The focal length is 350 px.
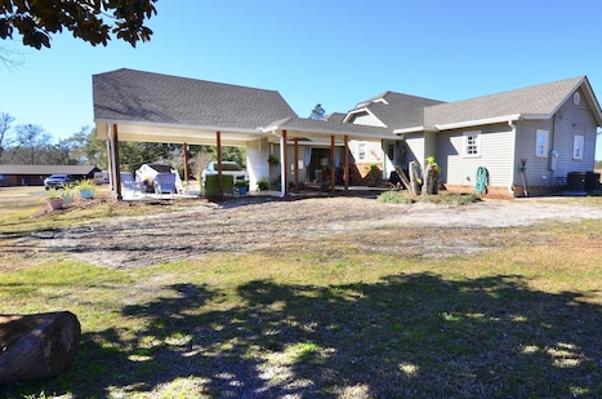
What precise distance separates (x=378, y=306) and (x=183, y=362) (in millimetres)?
1922

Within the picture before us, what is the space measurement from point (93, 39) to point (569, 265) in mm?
6953

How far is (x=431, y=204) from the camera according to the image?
12.2 meters

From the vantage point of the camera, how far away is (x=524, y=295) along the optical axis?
3695mm

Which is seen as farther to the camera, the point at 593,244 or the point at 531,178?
the point at 531,178

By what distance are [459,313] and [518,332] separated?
577mm

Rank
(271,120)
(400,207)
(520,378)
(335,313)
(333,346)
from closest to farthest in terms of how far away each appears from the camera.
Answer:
(520,378)
(333,346)
(335,313)
(400,207)
(271,120)

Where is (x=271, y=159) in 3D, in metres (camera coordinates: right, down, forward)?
(-1.50, -2.17, 19.45)

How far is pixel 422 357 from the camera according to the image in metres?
2.67

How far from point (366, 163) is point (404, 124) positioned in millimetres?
2922

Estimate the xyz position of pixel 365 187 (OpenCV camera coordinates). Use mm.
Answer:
(3530, -630, 18644)

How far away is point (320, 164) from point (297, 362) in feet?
66.2

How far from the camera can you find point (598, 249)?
17.6ft

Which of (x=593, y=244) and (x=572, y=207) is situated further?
(x=572, y=207)

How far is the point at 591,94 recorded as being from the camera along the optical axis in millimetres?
14492

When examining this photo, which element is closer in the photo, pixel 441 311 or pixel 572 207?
pixel 441 311

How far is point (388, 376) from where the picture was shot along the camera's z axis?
2.48 m

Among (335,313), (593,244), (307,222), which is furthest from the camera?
(307,222)

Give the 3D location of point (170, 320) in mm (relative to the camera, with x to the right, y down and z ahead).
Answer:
(-1285, 1221, 3737)

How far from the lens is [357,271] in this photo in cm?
493

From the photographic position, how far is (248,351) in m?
3.03

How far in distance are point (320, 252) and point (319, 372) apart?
3562 millimetres

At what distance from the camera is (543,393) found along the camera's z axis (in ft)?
6.98
